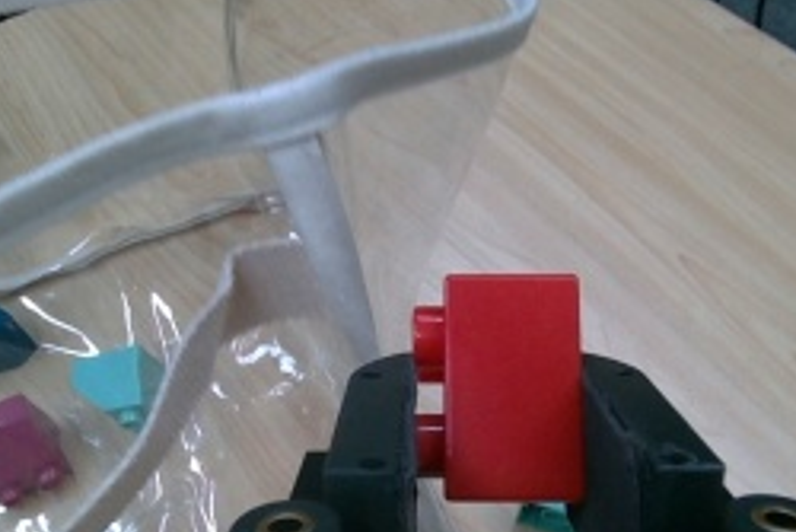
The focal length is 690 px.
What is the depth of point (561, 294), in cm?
9.8
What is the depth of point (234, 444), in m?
0.314
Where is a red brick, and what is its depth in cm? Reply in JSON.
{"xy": [511, 387], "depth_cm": 9.7}
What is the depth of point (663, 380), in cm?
32.7
